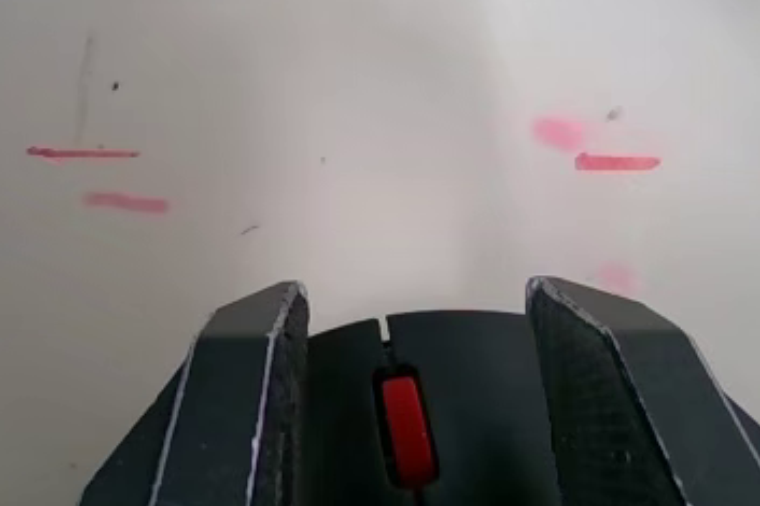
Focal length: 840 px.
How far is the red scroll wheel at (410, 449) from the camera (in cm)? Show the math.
True size ≈ 1.4 cm
Edges: (396, 376), (419, 490)
Size in the image = √((419 − 396)² + (490 − 376)²) = 116 px
Distance from the camera = focal length × true size / size in the image = 840 × 1.4 / 116 = 10.1 cm
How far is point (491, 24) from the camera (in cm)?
15.9
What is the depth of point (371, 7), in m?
0.163
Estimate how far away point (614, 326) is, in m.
0.077
